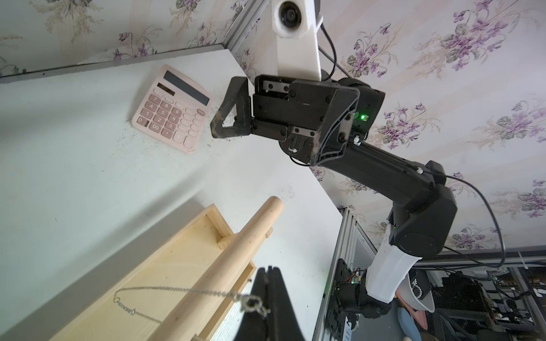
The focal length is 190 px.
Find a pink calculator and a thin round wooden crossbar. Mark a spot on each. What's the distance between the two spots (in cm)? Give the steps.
Pink calculator: at (171, 115), depth ≈ 38.8 cm
Thin round wooden crossbar: at (188, 317), depth ≈ 10.2 cm
Gap in the image plane ≈ 23.4 cm
Depth gap = 38.8 − 10.2 = 28.6 cm
Total distance = √(gap in the image plane² + depth gap²) = √(23.4² + 28.6²) = 37.0 cm
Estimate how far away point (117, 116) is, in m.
0.341
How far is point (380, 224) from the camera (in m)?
0.771
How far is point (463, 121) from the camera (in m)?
0.503
